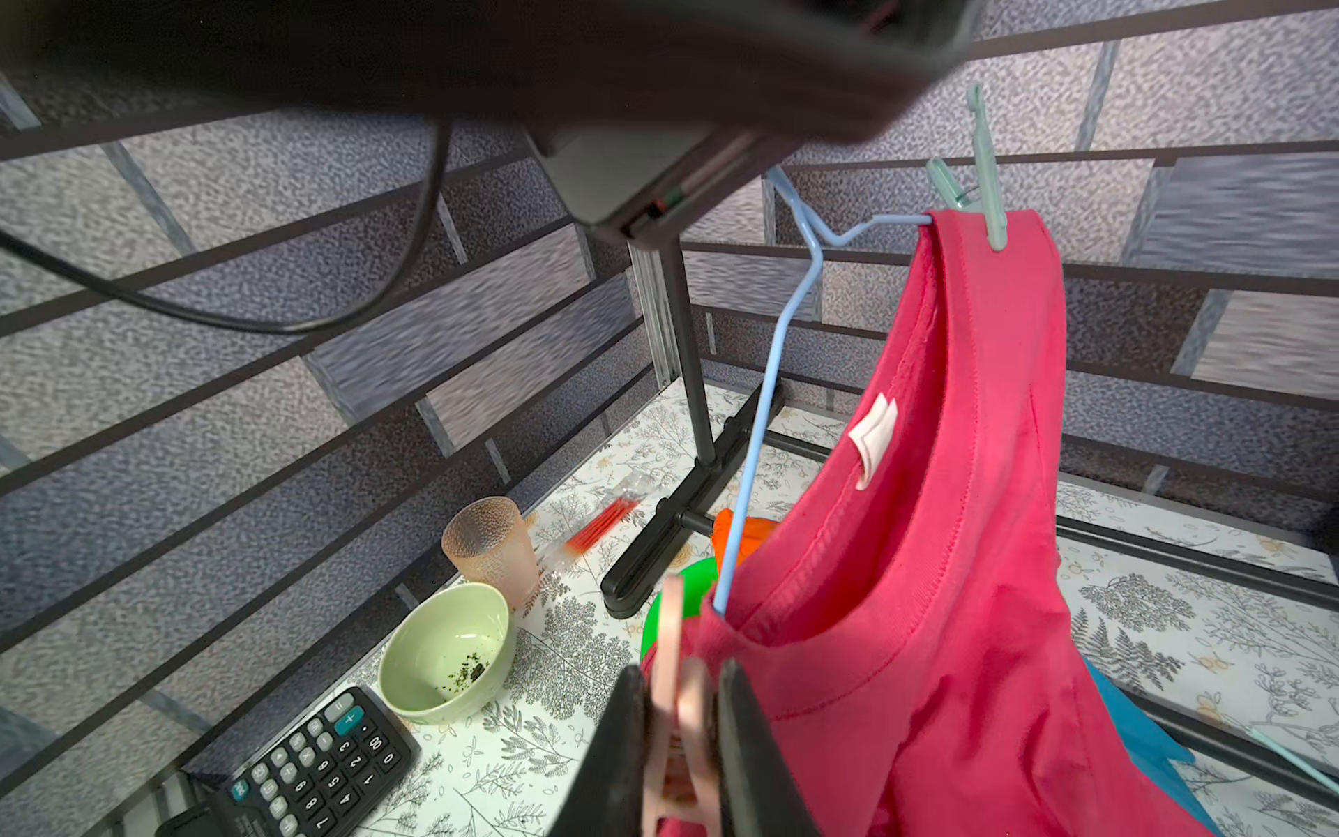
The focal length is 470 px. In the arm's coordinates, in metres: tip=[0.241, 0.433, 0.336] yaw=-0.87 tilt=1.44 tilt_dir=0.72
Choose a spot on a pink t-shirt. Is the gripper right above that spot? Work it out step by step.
Pink t-shirt: pixel (895, 629)
Where the gripper would land: (678, 689)
Offset right in the picture ≈ 0.064 m
Offset up in the picture ≈ 0.044 m
Picture right, in the arm's axes = (cos(yaw), sin(yaw)) = (cos(-0.87), sin(-0.87)) = (0.645, -0.764)
Picture up, in the arm's axes = (-sin(yaw), cos(yaw)) = (0.764, 0.645)
Move = offset right × picture right + offset up × picture up = 0.064 × (0.645, -0.764) + 0.044 × (0.764, 0.645) = (0.075, -0.021) m
New position = tip + move = (0.241, 0.433) + (0.075, -0.021) = (0.316, 0.412) m
Length of the move = √(0.075² + (-0.021)²) = 0.078 m
Lined up (within 0.02 m)? 0.078 ≥ 0.02, so no
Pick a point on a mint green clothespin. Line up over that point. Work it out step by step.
Mint green clothespin: pixel (997, 219)
Where the gripper would land: (678, 689)
Offset right in the picture ≈ 0.170 m
Offset up in the picture ≈ 0.206 m
Picture right, in the arm's axes = (cos(yaw), sin(yaw)) = (cos(-0.87), sin(-0.87)) = (0.645, -0.764)
Picture up, in the arm's axes = (-sin(yaw), cos(yaw)) = (0.764, 0.645)
Move = offset right × picture right + offset up × picture up = 0.170 × (0.645, -0.764) + 0.206 × (0.764, 0.645) = (0.267, 0.003) m
New position = tip + move = (0.241, 0.433) + (0.267, 0.003) = (0.508, 0.436) m
Length of the move = √(0.267² + 0.003²) = 0.267 m
Lined up to begin with (within 0.02 m)? 0.267 ≥ 0.02, so no
